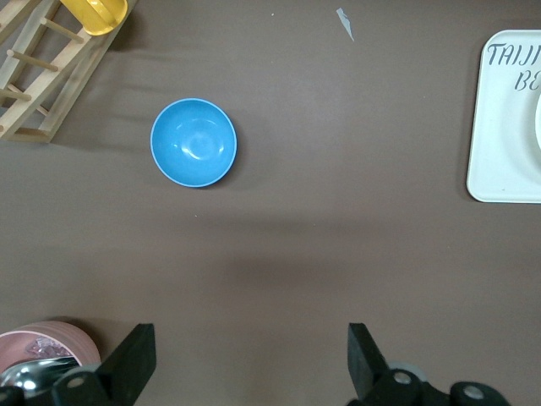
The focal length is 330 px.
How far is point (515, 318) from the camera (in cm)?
57.7
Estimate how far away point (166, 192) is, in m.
0.571
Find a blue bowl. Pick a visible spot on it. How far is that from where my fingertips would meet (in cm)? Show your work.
Where the fingertips would meet: pixel (252, 330), depth ≈ 16.4 cm
Blue bowl: pixel (192, 135), depth ≈ 53.7 cm
Forward = object depth - fingertip depth = 53.7 - 16.4 = 37.3 cm
Right of the fingertips ≈ -12.2 cm
Down from the fingertips ≈ -17.9 cm
Straight-line distance = √(forward² + right² + down²) = √(37.3² + (-12.2)² + (-17.9)²) = 43.1 cm
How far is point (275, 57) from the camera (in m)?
0.526
